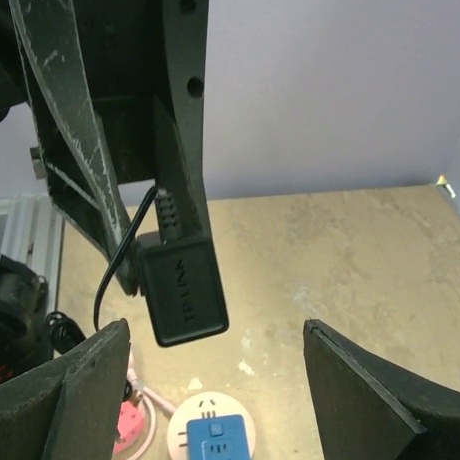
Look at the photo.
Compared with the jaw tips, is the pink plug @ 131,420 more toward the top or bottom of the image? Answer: bottom
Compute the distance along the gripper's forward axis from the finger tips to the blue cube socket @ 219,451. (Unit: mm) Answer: roughly 60 millimetres
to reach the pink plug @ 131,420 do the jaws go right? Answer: nope
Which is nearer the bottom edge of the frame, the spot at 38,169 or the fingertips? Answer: the fingertips
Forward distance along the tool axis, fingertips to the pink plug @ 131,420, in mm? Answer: roughly 109 millimetres
